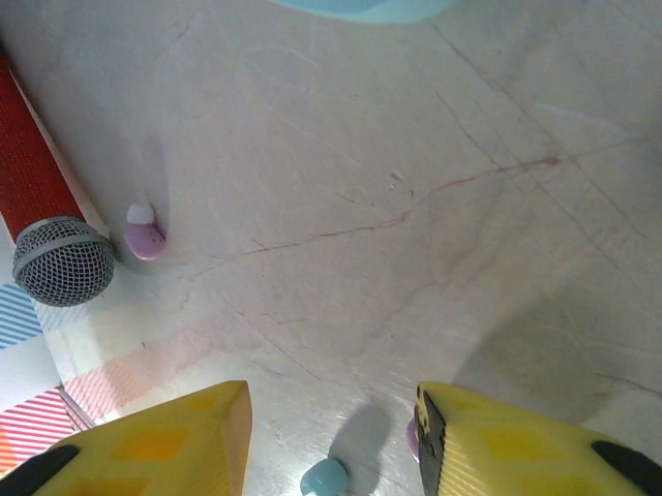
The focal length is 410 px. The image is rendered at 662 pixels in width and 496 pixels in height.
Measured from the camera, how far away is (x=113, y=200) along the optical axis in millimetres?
231

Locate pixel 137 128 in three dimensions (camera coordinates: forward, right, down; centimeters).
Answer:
(18.5, -8.7, -5.5)

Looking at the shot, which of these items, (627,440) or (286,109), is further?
(286,109)

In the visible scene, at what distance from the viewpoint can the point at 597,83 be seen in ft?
0.22

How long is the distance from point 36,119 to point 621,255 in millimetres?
339

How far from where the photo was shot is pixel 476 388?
0.10 meters

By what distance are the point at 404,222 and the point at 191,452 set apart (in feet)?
0.23

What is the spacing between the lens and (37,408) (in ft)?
1.98

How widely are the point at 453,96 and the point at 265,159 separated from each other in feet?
0.21

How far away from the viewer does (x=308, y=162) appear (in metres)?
0.12

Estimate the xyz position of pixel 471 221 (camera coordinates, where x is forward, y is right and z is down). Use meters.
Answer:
(0.090, 0.032, -0.006)

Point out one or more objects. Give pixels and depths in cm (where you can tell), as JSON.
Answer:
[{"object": "blue earbud", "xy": [324, 478], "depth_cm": 14.9}, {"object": "purple earbud", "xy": [412, 438]}, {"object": "pink-purple earbud", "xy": [144, 238], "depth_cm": 19.1}]

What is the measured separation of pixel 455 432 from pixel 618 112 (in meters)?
0.06

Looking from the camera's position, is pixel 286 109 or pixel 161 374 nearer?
pixel 286 109

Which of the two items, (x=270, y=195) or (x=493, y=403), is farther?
(x=270, y=195)

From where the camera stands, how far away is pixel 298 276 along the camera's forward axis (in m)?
0.14

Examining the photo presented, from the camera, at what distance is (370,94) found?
0.320 ft

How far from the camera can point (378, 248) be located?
11.1 centimetres
